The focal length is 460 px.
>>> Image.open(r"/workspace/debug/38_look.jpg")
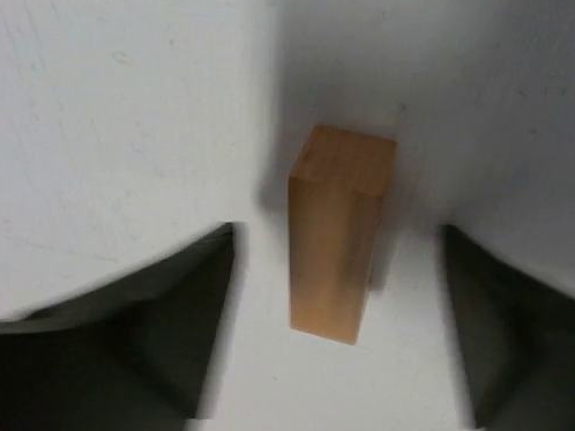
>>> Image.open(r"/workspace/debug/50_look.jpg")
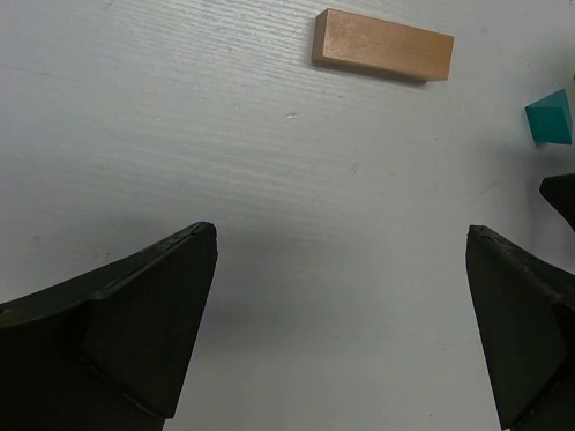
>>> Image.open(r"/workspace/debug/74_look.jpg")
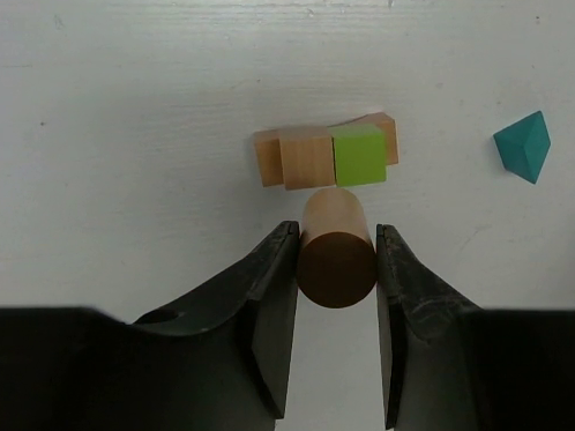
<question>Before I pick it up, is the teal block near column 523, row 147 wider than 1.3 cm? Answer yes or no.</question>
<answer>Yes.</answer>
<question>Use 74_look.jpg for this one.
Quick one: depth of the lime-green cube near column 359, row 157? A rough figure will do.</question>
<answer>22 cm.</answer>
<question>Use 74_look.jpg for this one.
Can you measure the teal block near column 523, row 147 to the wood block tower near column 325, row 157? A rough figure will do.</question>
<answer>12 cm.</answer>
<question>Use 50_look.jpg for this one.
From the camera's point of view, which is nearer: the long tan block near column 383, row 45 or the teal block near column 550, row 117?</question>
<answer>The long tan block.</answer>
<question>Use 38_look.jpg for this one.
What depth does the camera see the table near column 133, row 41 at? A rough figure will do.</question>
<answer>13 cm.</answer>
